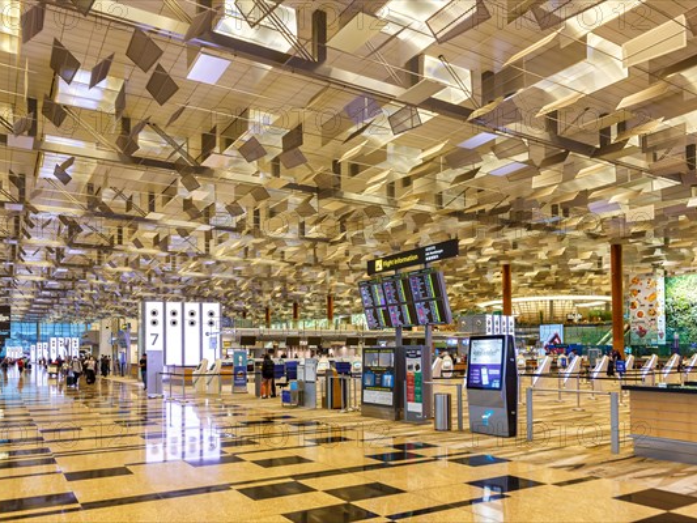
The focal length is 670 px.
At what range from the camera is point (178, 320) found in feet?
83.9

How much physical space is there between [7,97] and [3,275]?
27.5 m

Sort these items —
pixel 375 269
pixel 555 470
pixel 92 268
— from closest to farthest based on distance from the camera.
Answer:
pixel 555 470, pixel 375 269, pixel 92 268

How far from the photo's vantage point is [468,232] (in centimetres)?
2399

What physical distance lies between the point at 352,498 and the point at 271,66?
19.8 ft

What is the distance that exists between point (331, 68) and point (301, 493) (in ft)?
19.4

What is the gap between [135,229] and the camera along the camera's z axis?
2269cm

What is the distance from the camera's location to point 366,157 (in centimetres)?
1471

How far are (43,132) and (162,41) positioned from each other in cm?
438

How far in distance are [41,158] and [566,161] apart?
37.7 feet

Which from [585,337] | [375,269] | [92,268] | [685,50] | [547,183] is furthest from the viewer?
[585,337]

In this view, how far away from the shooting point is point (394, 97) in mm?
10316

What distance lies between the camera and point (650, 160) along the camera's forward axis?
608 inches

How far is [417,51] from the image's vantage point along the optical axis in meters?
9.44

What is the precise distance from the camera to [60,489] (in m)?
6.42

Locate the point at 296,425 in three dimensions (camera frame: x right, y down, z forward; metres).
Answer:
(-0.92, 2.88, 11.72)

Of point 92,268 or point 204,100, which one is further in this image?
point 92,268

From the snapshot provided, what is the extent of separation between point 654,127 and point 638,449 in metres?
6.49

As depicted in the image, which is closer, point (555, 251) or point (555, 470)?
point (555, 470)

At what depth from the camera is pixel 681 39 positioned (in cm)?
873

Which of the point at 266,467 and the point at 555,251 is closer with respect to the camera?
the point at 266,467

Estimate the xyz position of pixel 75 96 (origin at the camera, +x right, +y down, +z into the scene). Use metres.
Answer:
(-4.35, -2.63, 10.58)

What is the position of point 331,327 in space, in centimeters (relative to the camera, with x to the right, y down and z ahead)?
(-128, 494, 4999)
